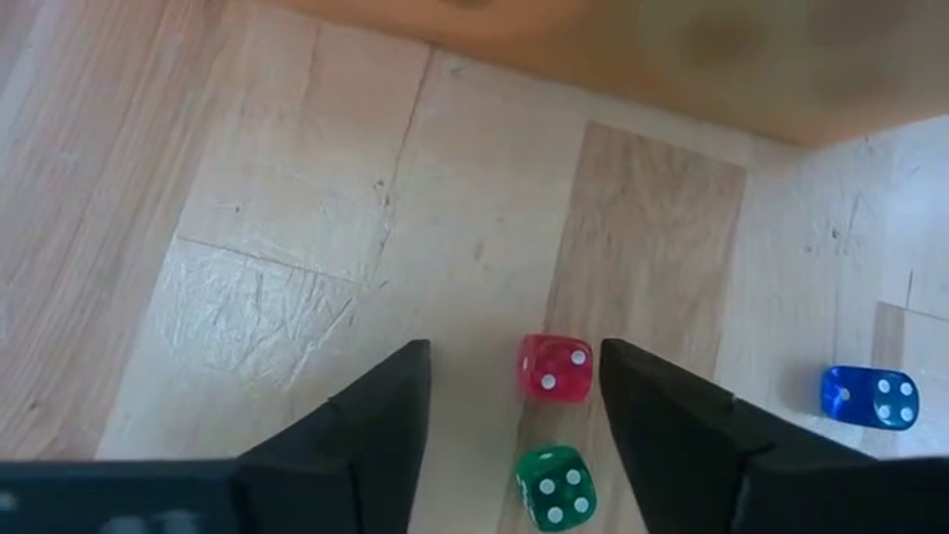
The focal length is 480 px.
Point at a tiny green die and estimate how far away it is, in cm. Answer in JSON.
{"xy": [556, 485], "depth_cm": 9.9}
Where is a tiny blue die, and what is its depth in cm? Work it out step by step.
Pixel: (869, 396)
Endpoints: (866, 426), (872, 368)
Size in pixels = sqrt((872 - 866)**2 + (426 - 368)**2) = 58 px
Physical size ~ 1.4 cm
Depth = focal length * physical size / size in pixels = 480 * 1.4 / 58 = 11.6 cm
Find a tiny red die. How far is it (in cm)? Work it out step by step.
Pixel: (553, 368)
Endpoints: (555, 335), (555, 401)
Size in pixels = 401 - 335 = 66 px
Physical size ~ 1.4 cm
Depth = focal length * physical size / size in pixels = 480 * 1.4 / 66 = 10.2 cm
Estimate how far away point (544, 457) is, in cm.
10.5
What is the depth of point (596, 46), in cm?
10.7
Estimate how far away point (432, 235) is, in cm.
11.5
